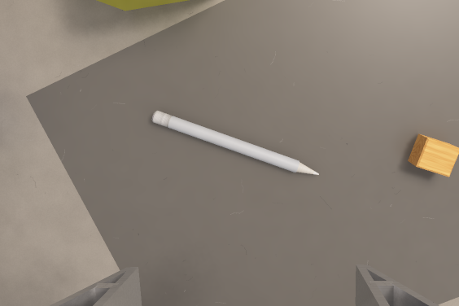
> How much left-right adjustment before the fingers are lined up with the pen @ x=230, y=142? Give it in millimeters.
The lateral offset of the pen @ x=230, y=142 from the gripper fingertips is 19 mm left.
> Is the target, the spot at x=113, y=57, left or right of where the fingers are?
With the gripper as reference, the spot at x=113, y=57 sits to the left.
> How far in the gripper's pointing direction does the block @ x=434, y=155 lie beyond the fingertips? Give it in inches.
Counting only the direction the gripper points, the block @ x=434, y=155 is ahead of the jaw tips by 5.1 in.
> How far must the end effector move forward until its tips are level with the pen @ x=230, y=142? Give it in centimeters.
To be level with the pen @ x=230, y=142, the gripper must still advance 13.8 cm.
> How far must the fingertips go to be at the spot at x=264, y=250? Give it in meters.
Measured from the fingertips, the spot at x=264, y=250 is 0.156 m away.
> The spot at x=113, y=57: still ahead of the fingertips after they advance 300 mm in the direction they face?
no
